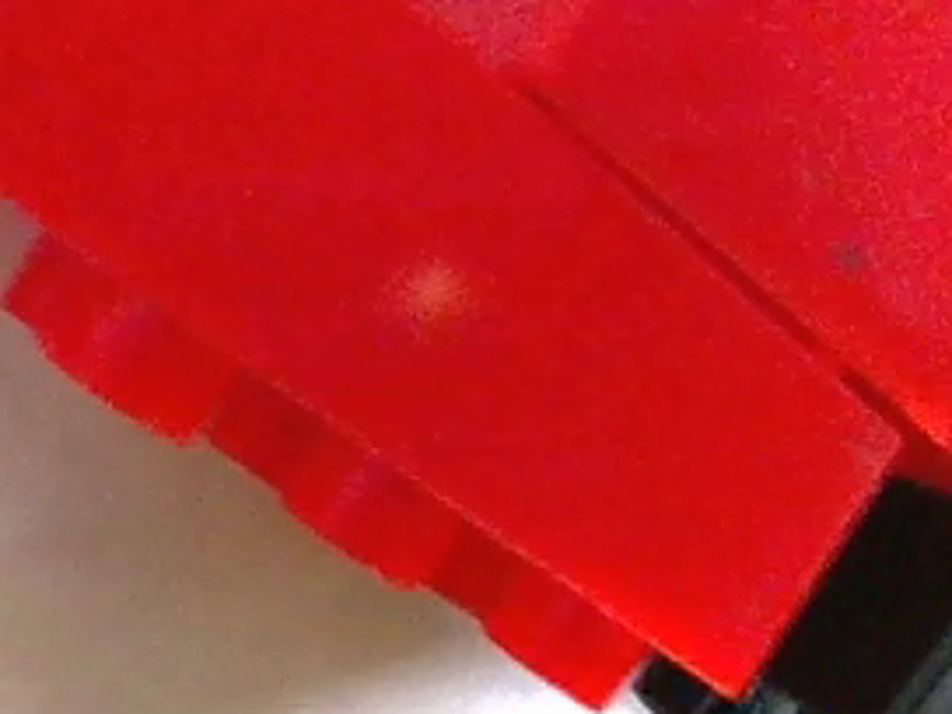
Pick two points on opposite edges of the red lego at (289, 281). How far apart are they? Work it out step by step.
Actual span ≈ 2.4 cm
Edges: (176, 435), (463, 47)
Apparent span = √((463 - 176)² + (435 - 47)²) = 483 px
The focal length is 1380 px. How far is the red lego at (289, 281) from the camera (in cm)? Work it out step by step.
Distance from the camera = focal length × actual span / apparent span = 1380 × 2.4 / 483 = 6.9 cm
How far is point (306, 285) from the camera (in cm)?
6.6
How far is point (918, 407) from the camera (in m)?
0.08
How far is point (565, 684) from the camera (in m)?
0.09
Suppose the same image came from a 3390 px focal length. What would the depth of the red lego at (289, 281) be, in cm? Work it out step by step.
Distance from the camera = focal length × actual span / apparent span = 3390 × 2.4 / 483 = 16.8 cm
